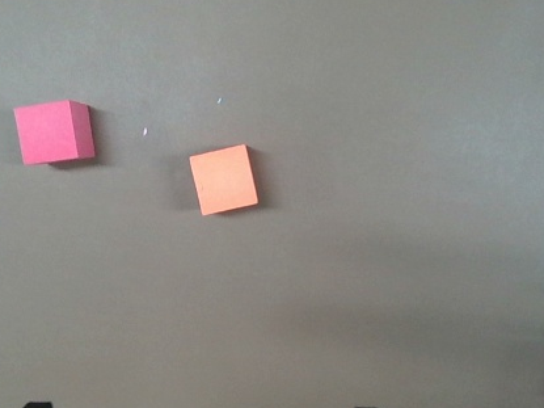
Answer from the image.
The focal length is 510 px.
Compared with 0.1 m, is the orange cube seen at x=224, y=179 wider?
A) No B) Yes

A

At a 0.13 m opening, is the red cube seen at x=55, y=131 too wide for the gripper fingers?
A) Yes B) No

B

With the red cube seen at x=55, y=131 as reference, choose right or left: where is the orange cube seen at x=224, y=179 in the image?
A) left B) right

B

